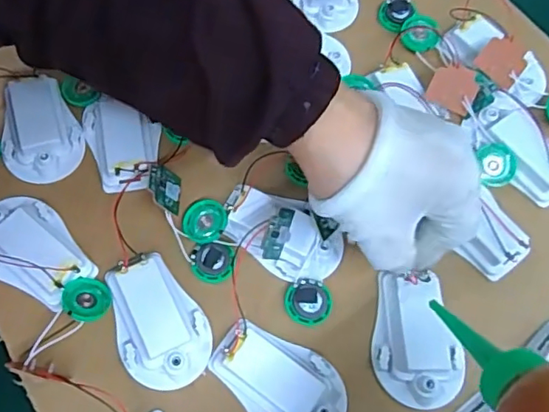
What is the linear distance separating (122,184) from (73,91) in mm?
80

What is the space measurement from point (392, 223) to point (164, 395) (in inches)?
6.30

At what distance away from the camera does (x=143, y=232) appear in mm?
341

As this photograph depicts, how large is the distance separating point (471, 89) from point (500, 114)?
0.092 feet

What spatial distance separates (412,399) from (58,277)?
21.7 cm

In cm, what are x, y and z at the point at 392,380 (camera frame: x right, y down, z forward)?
(6.7, 10.2, 32.7)

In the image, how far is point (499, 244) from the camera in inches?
13.75

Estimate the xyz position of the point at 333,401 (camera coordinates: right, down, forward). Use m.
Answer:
(0.032, 0.112, 0.317)

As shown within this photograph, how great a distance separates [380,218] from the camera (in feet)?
0.915

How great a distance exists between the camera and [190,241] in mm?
342

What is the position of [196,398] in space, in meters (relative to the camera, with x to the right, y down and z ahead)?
(-0.046, 0.111, 0.309)

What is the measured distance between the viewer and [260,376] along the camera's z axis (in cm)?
30.4

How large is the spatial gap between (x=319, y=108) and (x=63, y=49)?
136 millimetres

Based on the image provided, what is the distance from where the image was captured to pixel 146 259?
32.1 centimetres

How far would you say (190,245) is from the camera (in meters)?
0.341

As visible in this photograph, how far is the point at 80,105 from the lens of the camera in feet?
1.208

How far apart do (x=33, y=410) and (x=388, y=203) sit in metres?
0.222

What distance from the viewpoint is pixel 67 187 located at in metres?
0.348
